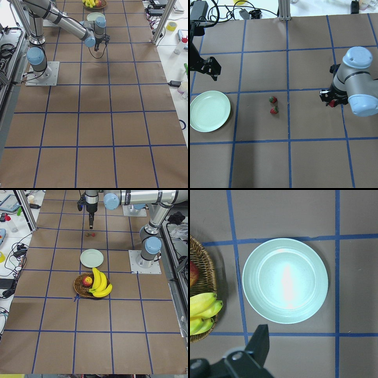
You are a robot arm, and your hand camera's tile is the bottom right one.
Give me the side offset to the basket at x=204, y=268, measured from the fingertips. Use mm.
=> That's 271 mm to the left.
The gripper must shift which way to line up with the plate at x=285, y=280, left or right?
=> I'd say left.
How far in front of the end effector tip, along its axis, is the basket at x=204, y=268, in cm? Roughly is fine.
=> About 28 cm, forward only.
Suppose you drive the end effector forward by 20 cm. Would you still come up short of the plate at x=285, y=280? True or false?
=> True
